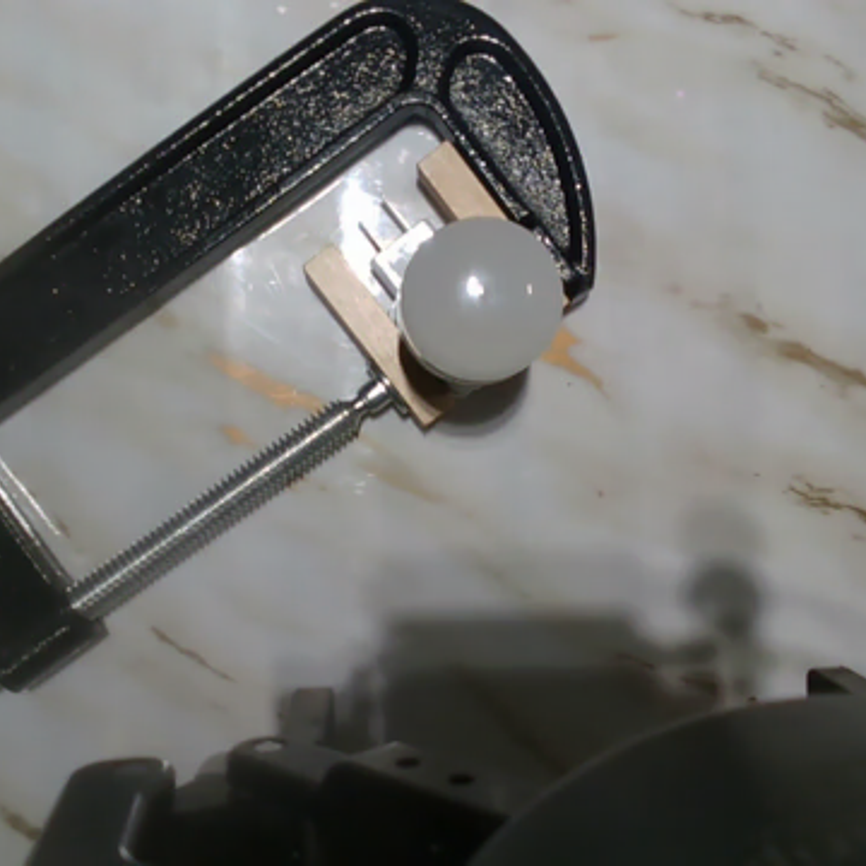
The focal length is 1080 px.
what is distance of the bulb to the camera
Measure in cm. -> 31.3 centimetres
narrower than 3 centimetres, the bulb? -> nope
